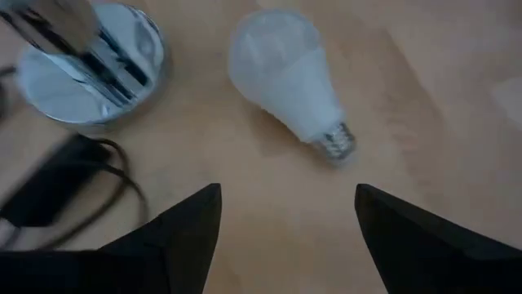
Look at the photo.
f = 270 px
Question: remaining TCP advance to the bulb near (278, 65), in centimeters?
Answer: 5.8 cm

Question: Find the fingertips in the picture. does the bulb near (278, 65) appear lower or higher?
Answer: higher

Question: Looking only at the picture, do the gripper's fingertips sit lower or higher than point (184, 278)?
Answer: higher

